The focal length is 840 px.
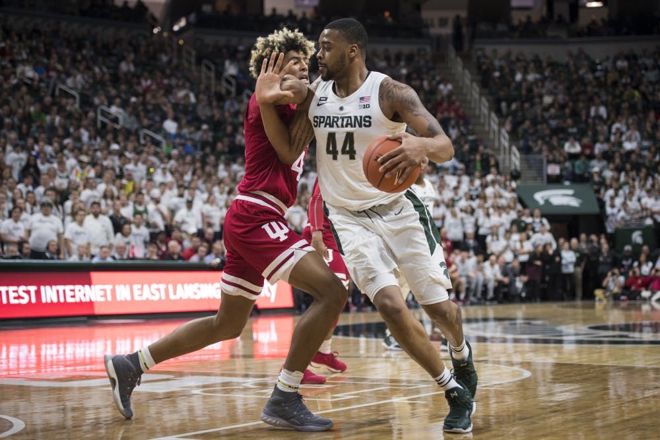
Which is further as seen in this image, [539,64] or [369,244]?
[539,64]

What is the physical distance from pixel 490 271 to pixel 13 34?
45.8 ft

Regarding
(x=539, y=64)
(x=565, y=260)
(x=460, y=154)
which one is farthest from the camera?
(x=539, y=64)

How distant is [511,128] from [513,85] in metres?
2.56

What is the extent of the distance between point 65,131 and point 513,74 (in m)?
18.0

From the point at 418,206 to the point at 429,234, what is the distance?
194mm

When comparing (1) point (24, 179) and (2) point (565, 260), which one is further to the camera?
(2) point (565, 260)

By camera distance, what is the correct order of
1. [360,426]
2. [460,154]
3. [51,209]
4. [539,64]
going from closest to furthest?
[360,426]
[51,209]
[460,154]
[539,64]

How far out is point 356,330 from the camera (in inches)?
469

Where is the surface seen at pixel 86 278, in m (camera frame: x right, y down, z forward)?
(-3.90, 0.94, 13.48)

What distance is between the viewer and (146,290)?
14266 millimetres

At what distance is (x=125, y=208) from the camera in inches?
619

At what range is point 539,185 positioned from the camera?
2536 centimetres

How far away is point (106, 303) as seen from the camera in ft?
45.2

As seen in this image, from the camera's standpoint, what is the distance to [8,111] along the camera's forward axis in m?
18.4

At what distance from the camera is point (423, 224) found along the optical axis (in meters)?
5.15

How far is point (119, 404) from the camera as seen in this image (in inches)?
198

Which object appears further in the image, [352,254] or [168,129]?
[168,129]

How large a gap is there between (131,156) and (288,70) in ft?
45.5

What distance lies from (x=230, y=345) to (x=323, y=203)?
4829 mm

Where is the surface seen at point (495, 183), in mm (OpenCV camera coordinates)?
(4517, -1006, 22891)

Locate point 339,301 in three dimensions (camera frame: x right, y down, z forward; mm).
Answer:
(55, 473, 4859)

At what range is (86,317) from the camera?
1349 cm
